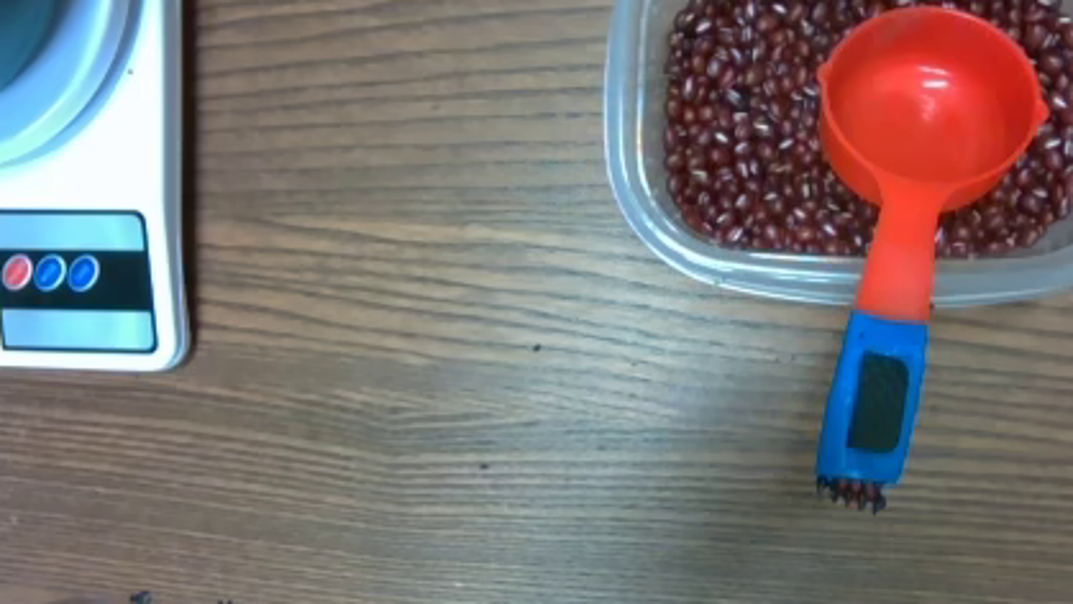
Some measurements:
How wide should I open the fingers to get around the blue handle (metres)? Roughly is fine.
0.02 meters
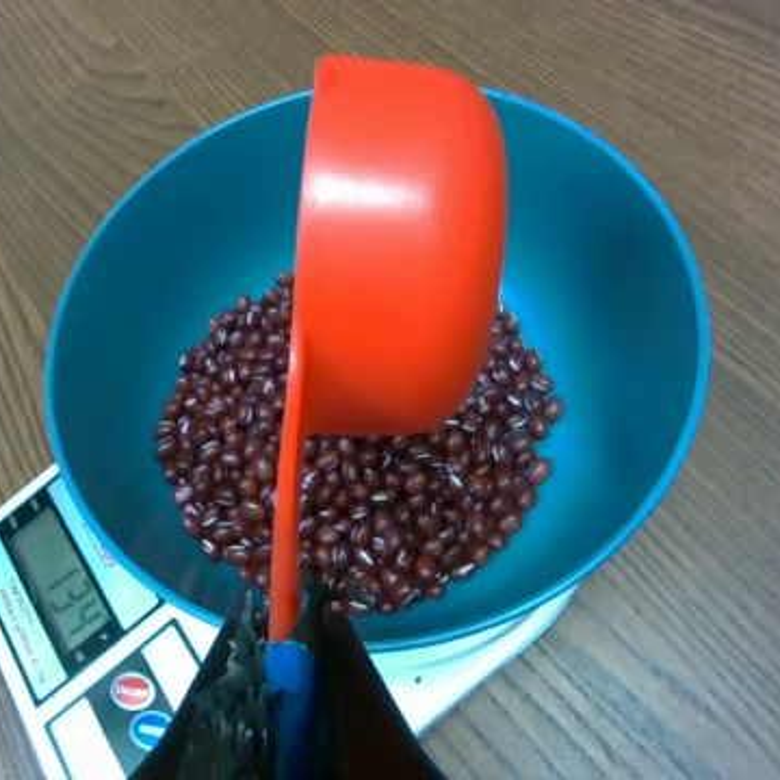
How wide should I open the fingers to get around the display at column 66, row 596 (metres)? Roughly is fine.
0.02 meters
